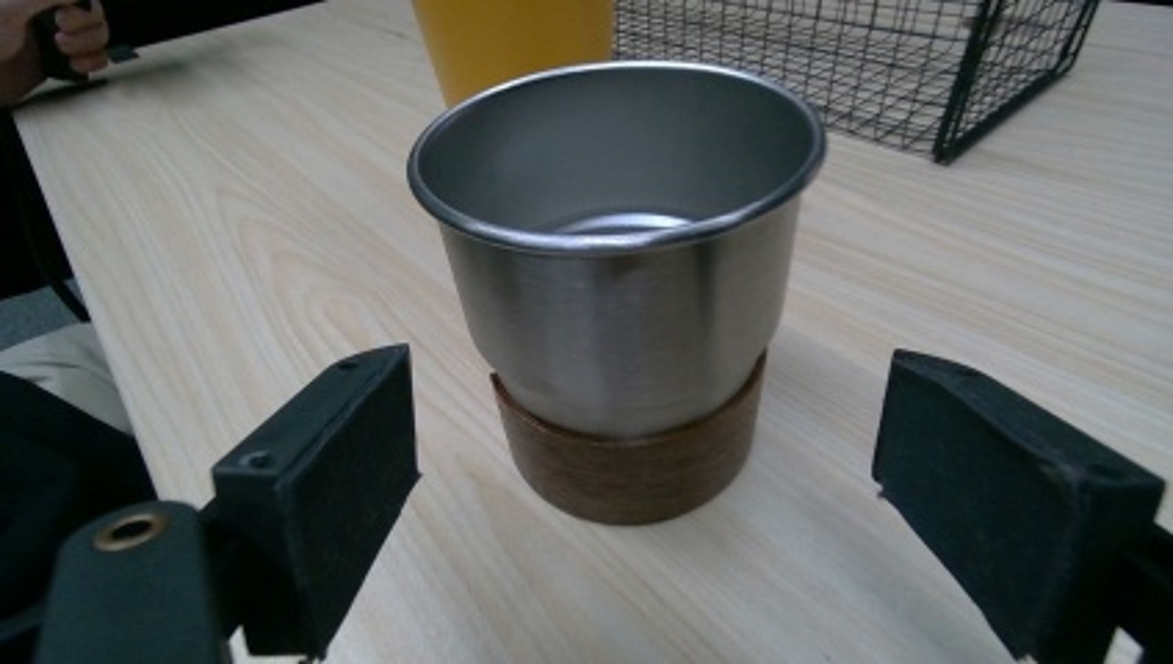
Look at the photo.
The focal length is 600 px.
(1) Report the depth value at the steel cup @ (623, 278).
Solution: 9.4 cm
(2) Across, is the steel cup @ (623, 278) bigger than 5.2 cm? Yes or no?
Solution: yes
